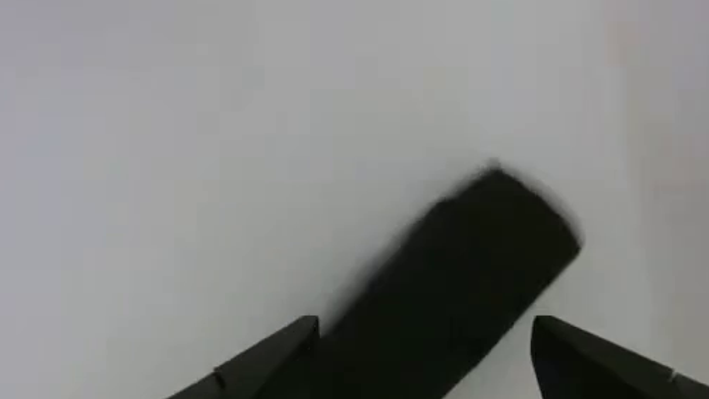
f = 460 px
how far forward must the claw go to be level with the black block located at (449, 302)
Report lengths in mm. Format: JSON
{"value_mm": 40}
